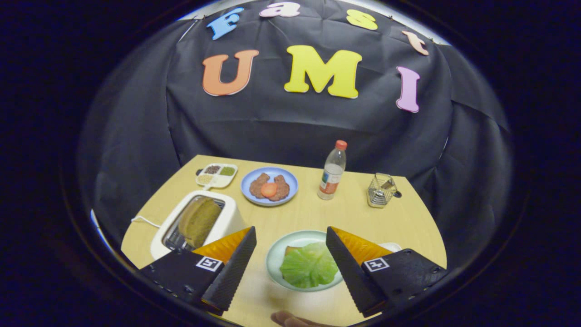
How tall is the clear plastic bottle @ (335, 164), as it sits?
about 22.7 centimeters
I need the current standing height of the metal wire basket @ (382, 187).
about 14.7 centimeters
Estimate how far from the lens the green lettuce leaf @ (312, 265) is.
about 24.8 centimeters
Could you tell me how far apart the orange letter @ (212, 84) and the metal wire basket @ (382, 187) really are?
about 94.3 centimeters
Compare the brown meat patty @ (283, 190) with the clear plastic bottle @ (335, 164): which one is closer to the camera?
the clear plastic bottle
